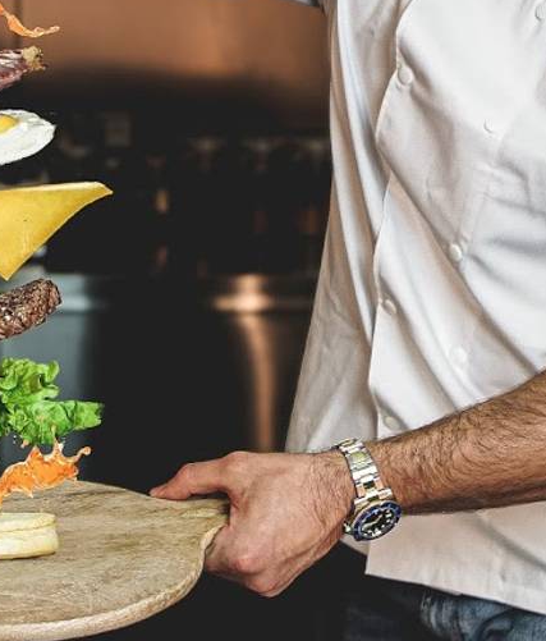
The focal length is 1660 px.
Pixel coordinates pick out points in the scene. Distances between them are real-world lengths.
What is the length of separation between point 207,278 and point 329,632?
1.77 meters

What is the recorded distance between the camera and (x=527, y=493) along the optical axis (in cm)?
169

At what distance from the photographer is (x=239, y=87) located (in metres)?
4.28

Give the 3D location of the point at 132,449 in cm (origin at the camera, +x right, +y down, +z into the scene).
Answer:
(-32, 29, 374)

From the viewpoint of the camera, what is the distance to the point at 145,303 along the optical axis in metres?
3.76

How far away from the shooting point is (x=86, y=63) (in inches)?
168

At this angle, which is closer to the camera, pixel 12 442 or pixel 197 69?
pixel 12 442

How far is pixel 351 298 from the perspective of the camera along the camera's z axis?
2.13m

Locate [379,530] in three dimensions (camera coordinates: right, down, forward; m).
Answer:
(0.11, 0.21, 1.68)

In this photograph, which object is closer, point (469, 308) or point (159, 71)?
point (469, 308)

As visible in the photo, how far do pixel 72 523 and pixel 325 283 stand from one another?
65cm

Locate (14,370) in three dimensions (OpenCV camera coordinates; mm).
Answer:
(-259, 50, 1660)

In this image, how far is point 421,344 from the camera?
200 centimetres

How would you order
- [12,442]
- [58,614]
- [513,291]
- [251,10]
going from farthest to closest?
[251,10] > [12,442] > [513,291] > [58,614]

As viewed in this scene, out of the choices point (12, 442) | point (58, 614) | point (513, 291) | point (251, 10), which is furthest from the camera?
point (251, 10)

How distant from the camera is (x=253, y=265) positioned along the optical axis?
397 centimetres

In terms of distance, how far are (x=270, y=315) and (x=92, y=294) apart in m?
0.41

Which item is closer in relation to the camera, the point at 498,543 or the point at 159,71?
the point at 498,543

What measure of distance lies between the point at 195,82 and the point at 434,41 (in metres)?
2.37

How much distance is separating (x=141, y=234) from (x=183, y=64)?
0.54 m

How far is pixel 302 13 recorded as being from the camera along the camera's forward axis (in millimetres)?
4241

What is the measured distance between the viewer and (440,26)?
6.46 feet

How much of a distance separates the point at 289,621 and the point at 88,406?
5.99 ft
